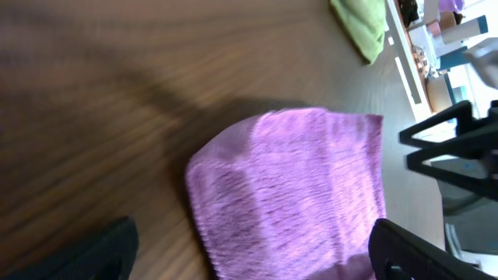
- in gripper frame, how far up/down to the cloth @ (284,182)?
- 1.4 inches down
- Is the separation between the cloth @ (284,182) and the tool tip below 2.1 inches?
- no
